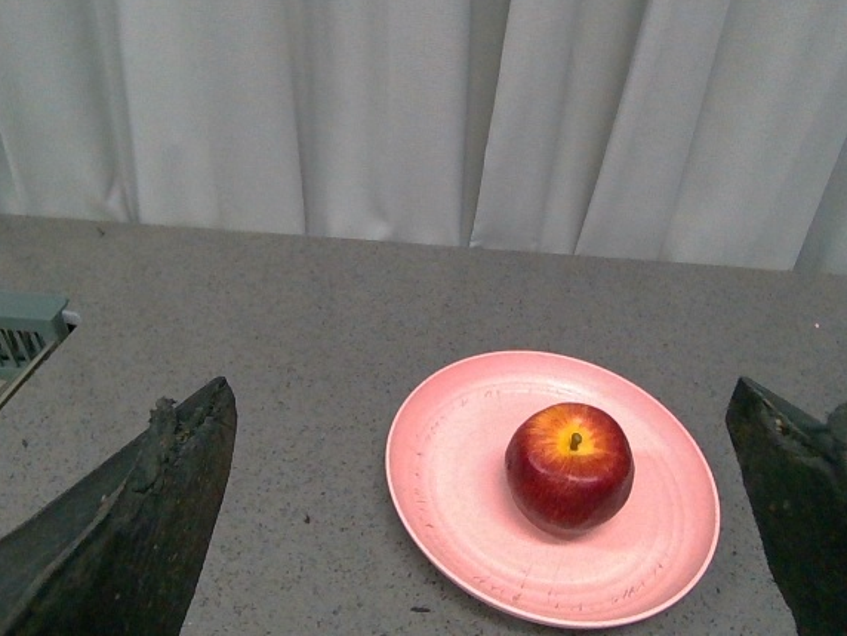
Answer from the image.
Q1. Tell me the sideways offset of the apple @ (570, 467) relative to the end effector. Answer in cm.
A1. 8.0cm right, approximately.

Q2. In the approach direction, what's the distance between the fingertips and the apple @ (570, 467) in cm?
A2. About 17.3cm along the axis.

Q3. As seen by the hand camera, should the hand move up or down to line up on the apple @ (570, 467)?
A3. Down from the camera's view.

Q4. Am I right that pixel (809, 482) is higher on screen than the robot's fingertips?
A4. No.

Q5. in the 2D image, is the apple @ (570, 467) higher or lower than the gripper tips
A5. In the 2D image, the apple @ (570, 467) appears lower than the gripper tips.

